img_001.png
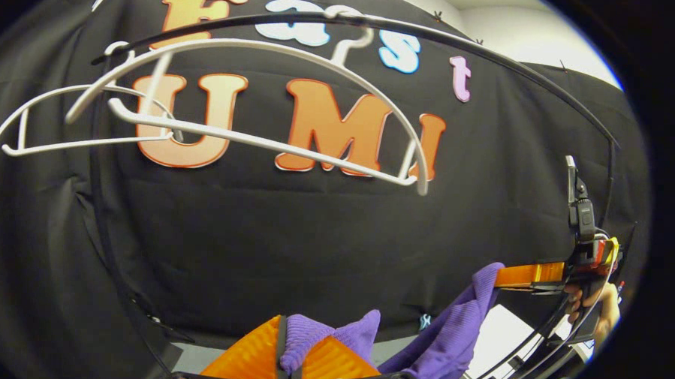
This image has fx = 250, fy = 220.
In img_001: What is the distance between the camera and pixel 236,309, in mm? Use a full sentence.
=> The distance between the camera and pixel 236,309 comes out to 782 mm.
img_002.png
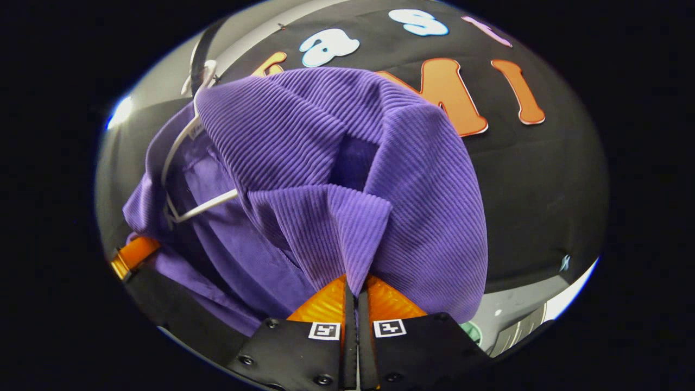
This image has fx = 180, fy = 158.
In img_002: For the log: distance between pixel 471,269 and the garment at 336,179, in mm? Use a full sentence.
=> Measured point to point, pixel 471,269 and the garment at 336,179 are 145 mm apart.
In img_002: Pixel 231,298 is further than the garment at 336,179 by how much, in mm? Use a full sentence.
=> The depth of pixel 231,298 exceeds that of the garment at 336,179 by 39 mm.
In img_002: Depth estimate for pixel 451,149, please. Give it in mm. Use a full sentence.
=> The range from the camera to pixel 451,149 is 103 mm.
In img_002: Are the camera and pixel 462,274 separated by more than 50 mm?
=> yes
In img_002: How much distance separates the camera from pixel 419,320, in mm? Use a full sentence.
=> From where the picture was taken, pixel 419,320 is about 57 mm away.
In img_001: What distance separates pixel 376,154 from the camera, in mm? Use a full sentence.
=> The depth at pixel 376,154 is 776 mm.
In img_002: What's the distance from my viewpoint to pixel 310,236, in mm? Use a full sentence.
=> Pixel 310,236 lies at roughly 108 mm from the camera.
